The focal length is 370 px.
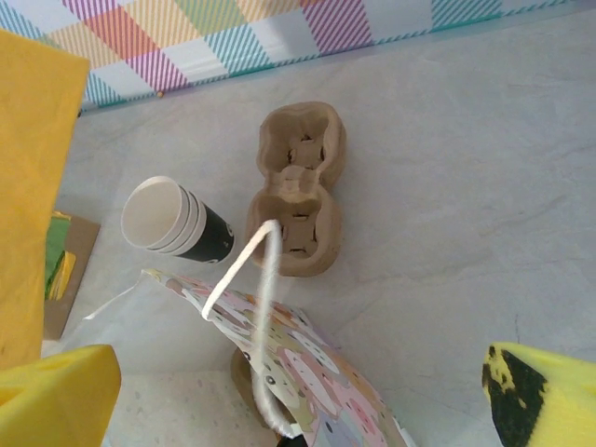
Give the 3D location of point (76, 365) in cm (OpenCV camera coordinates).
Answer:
(-4.6, 3.0, 7.7)

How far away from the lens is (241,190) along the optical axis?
0.562 meters

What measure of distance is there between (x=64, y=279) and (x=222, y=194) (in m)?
0.303

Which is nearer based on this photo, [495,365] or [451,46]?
[495,365]

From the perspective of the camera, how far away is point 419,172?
0.462 m

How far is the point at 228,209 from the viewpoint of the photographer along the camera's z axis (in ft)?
1.836

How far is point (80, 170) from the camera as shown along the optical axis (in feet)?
2.419

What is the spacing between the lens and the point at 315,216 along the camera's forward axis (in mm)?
453

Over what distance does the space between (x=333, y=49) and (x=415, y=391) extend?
1.677 ft

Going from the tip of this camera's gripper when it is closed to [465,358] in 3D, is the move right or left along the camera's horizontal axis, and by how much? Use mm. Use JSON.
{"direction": "right", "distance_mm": 177}

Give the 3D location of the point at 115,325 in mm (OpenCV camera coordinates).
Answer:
(-126, 71, 256)

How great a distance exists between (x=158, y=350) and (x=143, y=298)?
0.291 ft

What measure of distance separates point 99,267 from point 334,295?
0.423 metres

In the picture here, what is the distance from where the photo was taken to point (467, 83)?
0.476 m

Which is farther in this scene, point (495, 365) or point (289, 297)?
point (289, 297)

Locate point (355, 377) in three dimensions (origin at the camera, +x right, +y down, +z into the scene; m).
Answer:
(0.057, 0.141, 0.336)

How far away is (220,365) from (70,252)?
1.195 ft

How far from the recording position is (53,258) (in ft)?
1.948

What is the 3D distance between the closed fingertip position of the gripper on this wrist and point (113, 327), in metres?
0.212

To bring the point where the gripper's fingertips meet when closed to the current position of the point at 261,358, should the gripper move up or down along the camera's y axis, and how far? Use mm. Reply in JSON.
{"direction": "down", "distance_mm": 36}

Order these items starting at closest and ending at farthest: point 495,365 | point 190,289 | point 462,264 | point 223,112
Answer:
point 495,365 → point 190,289 → point 462,264 → point 223,112

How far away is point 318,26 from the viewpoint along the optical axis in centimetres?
55.5

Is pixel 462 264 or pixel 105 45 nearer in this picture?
pixel 462 264

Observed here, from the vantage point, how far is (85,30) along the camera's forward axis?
1.993 feet

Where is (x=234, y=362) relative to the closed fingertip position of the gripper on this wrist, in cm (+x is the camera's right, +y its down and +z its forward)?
(-7.0, 12.4, 32.8)

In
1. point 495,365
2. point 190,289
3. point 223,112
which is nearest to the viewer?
point 495,365

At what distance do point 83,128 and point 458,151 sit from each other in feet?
2.449
